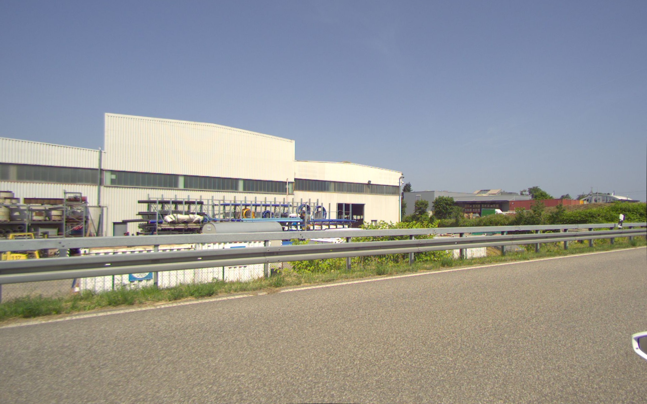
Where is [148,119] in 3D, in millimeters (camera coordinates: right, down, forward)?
(-17769, -8160, 33188)

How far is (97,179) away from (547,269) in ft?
115

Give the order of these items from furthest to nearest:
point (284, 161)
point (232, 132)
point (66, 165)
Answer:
point (284, 161)
point (232, 132)
point (66, 165)

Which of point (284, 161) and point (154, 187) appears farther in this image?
point (284, 161)

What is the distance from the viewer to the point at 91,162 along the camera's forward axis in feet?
100

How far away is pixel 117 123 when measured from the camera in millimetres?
31778

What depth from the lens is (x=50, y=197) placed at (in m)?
28.1

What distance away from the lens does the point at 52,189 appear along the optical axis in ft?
95.1

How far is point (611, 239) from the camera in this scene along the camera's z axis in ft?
49.9

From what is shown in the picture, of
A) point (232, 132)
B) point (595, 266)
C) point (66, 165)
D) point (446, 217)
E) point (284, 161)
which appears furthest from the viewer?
point (446, 217)

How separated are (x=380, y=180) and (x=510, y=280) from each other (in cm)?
4528

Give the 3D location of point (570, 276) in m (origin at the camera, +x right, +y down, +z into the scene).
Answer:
(5.19, 1.47, 7.03)

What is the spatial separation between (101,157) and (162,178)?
545cm

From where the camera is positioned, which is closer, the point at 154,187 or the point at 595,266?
the point at 595,266

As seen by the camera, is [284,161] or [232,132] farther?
[284,161]

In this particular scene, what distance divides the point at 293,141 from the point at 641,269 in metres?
37.7

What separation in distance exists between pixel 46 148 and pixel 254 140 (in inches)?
758

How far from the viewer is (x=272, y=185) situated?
41.0 metres

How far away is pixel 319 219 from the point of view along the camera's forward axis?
39.6 metres

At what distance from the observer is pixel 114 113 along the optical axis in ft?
104

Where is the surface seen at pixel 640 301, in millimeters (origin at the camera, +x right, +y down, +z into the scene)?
(5080, 1509, 5360)

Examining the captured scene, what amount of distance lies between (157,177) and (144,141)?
11.7ft

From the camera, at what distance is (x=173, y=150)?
3452cm
